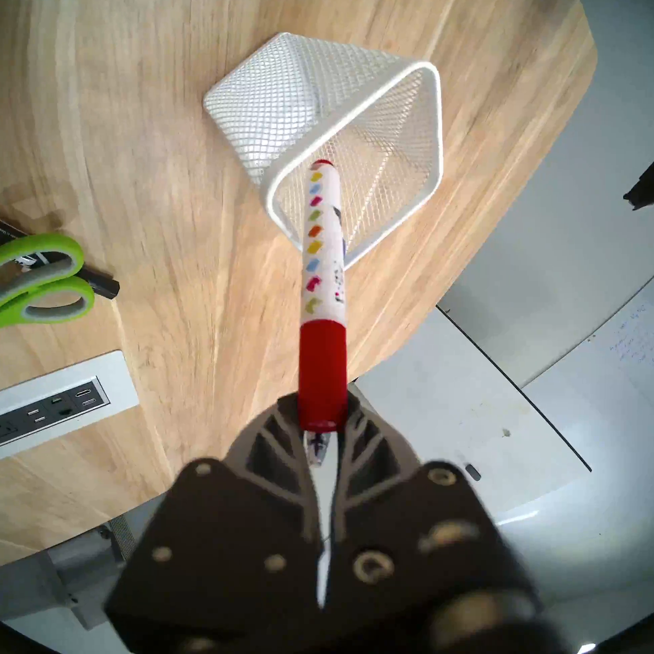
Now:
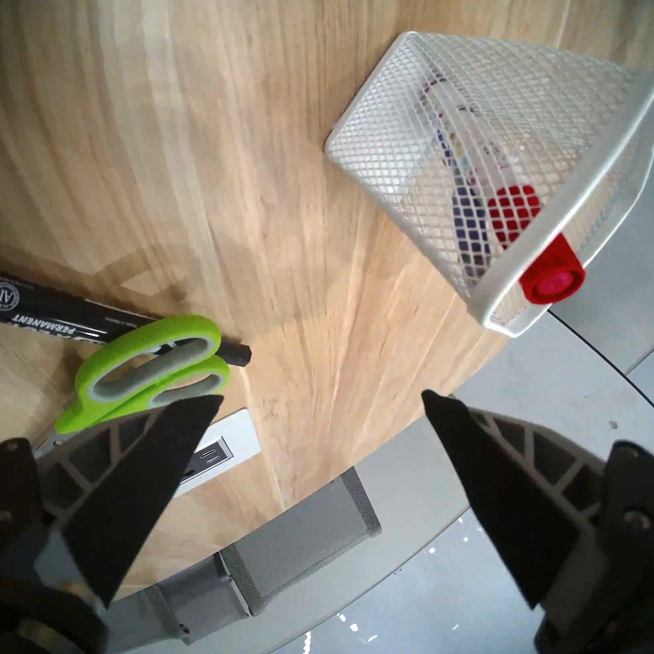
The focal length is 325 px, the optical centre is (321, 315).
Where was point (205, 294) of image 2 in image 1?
[80, 226]
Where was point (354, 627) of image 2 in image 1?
hidden
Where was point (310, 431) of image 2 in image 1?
[193, 393]
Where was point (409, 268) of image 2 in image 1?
[280, 240]
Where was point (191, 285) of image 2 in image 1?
[68, 215]
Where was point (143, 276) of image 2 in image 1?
[30, 201]
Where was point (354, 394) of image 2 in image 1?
[237, 361]
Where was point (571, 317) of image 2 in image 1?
[474, 332]
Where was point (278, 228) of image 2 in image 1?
[146, 177]
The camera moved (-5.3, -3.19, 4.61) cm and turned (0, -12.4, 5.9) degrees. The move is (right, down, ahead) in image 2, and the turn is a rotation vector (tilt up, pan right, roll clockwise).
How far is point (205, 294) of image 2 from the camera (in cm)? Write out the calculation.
Same point in image 1: (80, 226)
Lens distortion: too large to triangulate
Estimated depth: about 17.5 cm
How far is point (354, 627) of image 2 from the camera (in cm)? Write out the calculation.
Same point in image 1: hidden, so can't triangulate
Estimated depth: about 167.8 cm
